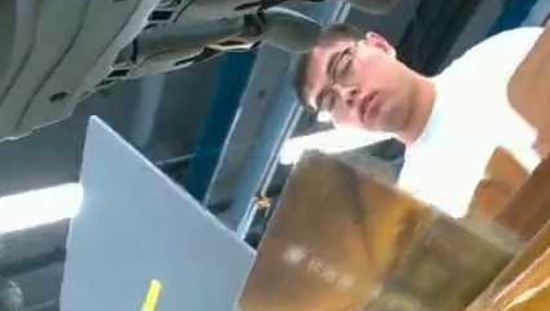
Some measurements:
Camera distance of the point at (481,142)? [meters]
0.793

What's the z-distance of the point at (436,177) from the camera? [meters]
0.856

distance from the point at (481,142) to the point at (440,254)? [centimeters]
75.9

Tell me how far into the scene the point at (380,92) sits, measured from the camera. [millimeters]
884

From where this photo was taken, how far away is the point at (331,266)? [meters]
0.100

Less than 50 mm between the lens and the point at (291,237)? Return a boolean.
false

